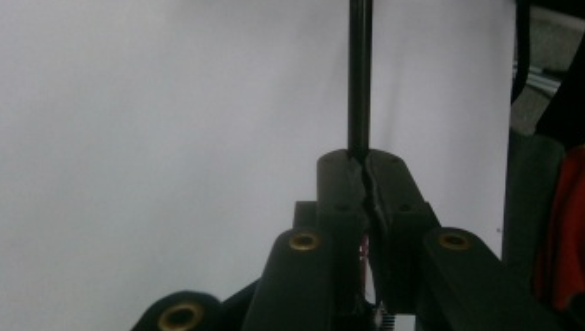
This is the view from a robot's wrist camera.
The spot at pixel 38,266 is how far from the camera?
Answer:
178 mm.
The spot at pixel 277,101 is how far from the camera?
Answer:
235 mm.
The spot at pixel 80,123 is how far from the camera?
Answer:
216 mm.
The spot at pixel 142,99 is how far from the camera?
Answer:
227 mm.
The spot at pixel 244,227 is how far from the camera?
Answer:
193 mm.
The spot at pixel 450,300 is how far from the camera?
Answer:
55 mm.
